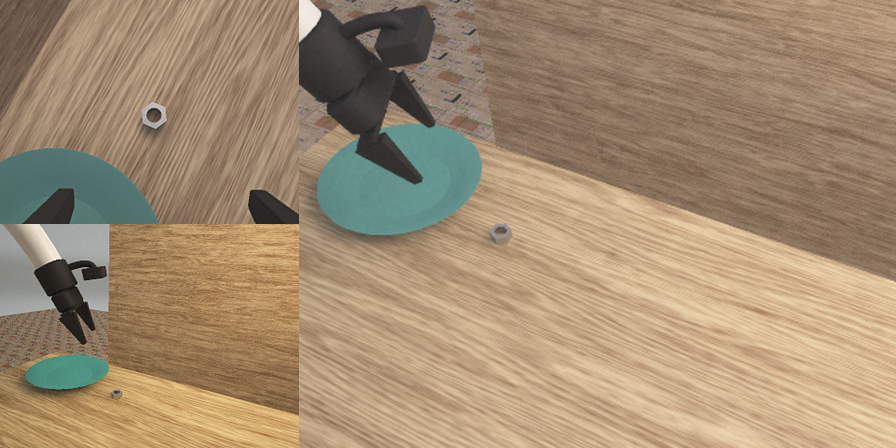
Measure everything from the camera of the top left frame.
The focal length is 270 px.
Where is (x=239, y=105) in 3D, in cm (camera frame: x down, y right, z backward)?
(-0.8, 10.0, -29.7)

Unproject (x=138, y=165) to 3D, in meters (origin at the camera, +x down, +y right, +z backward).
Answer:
(0.058, -0.012, -0.290)

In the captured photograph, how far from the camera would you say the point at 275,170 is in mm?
282

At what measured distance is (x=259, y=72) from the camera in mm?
303

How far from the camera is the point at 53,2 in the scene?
85.7cm

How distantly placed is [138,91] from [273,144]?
158 millimetres

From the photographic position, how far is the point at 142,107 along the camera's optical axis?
0.989 ft

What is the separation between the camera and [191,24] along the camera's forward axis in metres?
0.32

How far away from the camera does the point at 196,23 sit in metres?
0.32

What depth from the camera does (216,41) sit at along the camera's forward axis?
312 millimetres

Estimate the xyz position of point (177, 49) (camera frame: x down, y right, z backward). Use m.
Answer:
(-0.074, 0.033, -0.313)

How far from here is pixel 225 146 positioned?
28.9 centimetres

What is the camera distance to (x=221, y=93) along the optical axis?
11.82 inches
